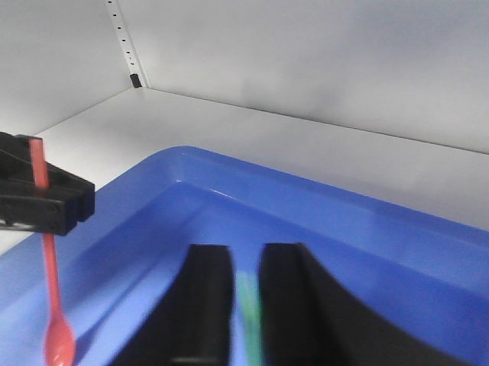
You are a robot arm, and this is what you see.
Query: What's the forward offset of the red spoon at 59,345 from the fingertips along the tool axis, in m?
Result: About 0.076m.
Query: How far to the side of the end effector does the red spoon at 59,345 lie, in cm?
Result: 11.0cm to the left.
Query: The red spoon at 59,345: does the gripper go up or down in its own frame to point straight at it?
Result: Down.
